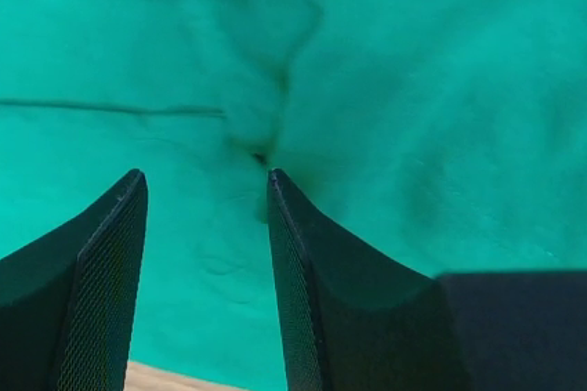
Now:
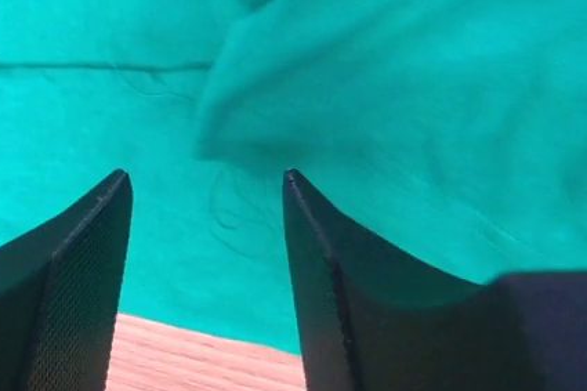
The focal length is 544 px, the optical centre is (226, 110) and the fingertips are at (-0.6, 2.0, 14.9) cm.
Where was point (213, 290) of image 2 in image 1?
[201, 334]
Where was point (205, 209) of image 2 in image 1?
[193, 254]
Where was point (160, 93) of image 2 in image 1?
[145, 138]
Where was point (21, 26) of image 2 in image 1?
out of view
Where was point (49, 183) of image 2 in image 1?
[29, 221]
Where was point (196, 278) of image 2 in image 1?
[184, 322]
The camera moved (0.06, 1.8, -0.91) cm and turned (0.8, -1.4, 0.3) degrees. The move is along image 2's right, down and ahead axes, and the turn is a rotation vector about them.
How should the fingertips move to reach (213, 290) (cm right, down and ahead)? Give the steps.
Match in image 1: (201, 334)
Lens distortion: small
Without the rotation = (201, 334) rotated by (-0.8, 1.4, -0.3) degrees = (215, 343)
Parallax in y = 343 - 290 = 53 px
Pixels from centre = 343 - 110 = 233 px
Depth = (focal length * move down - pixels from centre * move ahead) / parallax = (544 * 1.8 - 233 * (-0.91)) / 53 = (979.2 - (-212.03)) / 53 = 1191.23 / 53 = 22.5 cm
Right of the camera = (x - centre x) * depth / focal length = (213 - 226) * 22.5 / 544 = -0.5 cm
Down from the camera = (y - centre y) * depth / focal length = (290 - 110) * 22.5 / 544 = 7.4 cm
From the fingertips = (right, down, depth) - fingertips = (-0.5, 7.4, 22.5) - (-0.6, 2.0, 14.9) = (0.1, 5.4, 7.6) cm
Between the fingers? no
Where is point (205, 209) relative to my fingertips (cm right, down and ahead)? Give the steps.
Match in image 1: (193, 254)
Lens distortion: small
Without the rotation = (193, 254) rotated by (-0.8, 1.4, -0.3) degrees = (207, 262)
Parallax in y = 262 - 209 = 53 px
Pixels from centre = 262 - 110 = 152 px
Depth = (focal length * move down - pixels from centre * move ahead) / parallax = (544 * 1.8 - 152 * (-0.91)) / 53 = (979.2 - (-138.32)) / 53 = 1117.52 / 53 = 21.1 cm
Right of the camera = (x - centre x) * depth / focal length = (205 - 226) * 21.1 / 544 = -0.8 cm
Down from the camera = (y - centre y) * depth / focal length = (209 - 110) * 21.1 / 544 = 3.8 cm
From the fingertips = (right, down, depth) - fingertips = (-0.8, 3.8, 21.1) - (-0.6, 2.0, 14.9) = (-0.2, 1.8, 6.2) cm
Between the fingers? no
